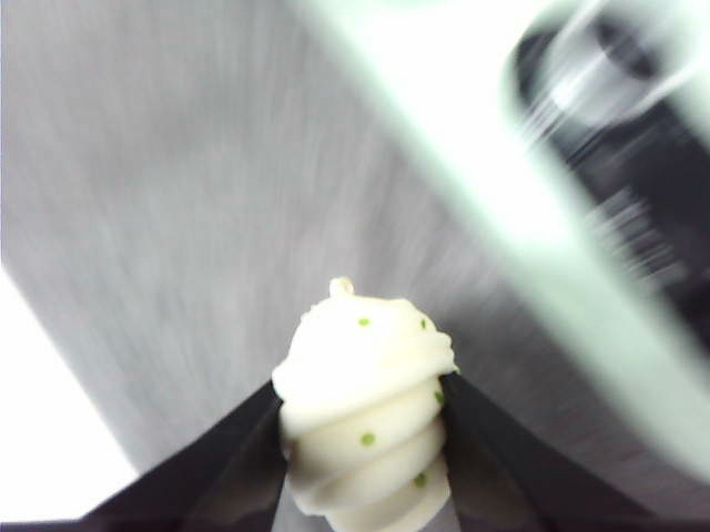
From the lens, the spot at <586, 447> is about 18.8 cm away.
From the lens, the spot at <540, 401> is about 19.0 cm away.
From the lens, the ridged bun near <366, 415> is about 9.6 cm away.
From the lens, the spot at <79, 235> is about 19.6 cm away.
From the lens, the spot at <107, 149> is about 20.2 cm away.
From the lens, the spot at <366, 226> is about 20.0 cm away.
